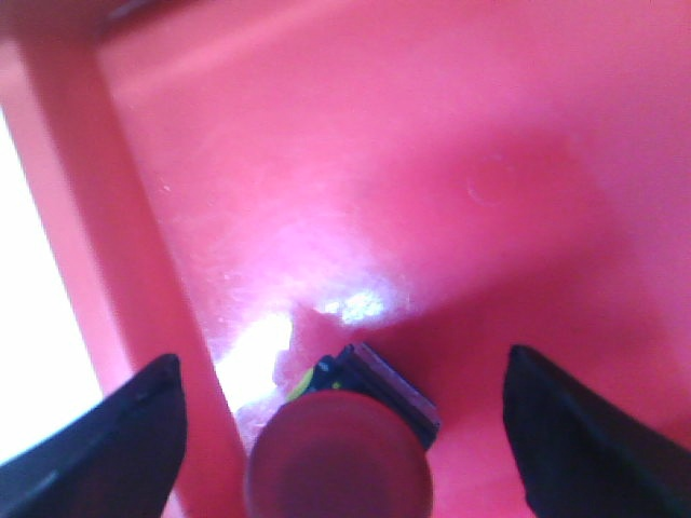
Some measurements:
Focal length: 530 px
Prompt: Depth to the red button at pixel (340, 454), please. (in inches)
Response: It's about 3.9 inches away.

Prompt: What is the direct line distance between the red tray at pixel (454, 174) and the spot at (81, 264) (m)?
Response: 0.121 metres or so.

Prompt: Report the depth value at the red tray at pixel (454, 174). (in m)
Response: Looks like 0.177 metres.

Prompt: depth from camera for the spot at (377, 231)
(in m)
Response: Close to 0.180 metres.

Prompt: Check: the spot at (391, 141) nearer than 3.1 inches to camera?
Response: no

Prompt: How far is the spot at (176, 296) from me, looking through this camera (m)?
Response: Close to 0.185 metres.

